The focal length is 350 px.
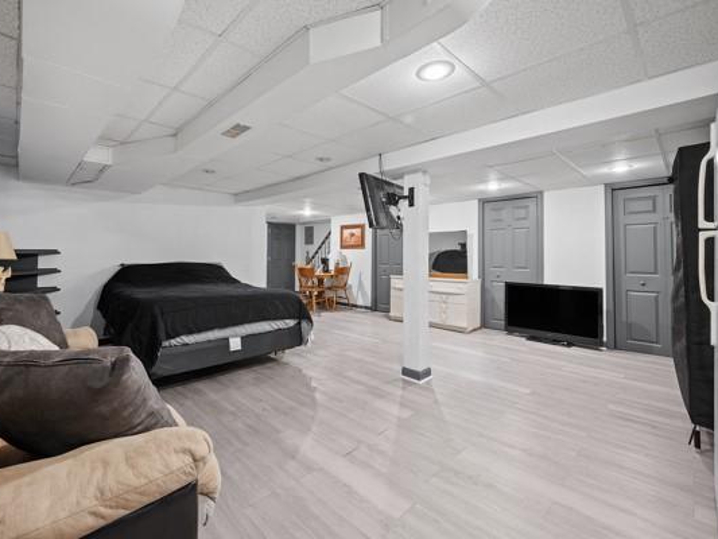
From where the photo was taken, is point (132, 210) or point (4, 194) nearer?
point (4, 194)

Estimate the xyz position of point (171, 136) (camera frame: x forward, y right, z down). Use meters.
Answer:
(3.11, -1.71, -1.21)

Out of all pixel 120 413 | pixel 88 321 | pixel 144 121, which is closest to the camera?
pixel 120 413

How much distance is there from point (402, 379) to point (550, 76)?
2.66m

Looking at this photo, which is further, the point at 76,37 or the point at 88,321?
the point at 88,321

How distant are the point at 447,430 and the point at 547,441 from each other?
2.03 ft

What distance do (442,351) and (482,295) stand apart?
193 cm

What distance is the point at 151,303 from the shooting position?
304 cm

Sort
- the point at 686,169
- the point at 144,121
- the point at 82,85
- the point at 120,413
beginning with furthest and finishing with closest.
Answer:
the point at 144,121 > the point at 686,169 > the point at 82,85 > the point at 120,413

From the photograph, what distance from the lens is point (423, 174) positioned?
3496 mm

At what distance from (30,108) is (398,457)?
3.10m

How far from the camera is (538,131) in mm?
2669

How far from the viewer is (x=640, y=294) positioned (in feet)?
15.3

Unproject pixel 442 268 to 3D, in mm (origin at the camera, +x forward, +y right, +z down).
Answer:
(6553, 1527, -11)

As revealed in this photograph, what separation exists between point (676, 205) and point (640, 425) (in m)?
1.54

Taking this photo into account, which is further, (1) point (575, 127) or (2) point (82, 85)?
(1) point (575, 127)

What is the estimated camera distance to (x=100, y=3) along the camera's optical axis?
1.26 meters

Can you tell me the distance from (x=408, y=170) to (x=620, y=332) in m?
3.65

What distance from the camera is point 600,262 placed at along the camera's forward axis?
4966 millimetres

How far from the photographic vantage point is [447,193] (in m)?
5.57

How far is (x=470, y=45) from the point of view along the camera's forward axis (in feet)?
6.09

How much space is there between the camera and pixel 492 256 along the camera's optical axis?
19.6 ft

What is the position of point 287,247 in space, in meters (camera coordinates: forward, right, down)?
(10.21, -2.12, -0.65)
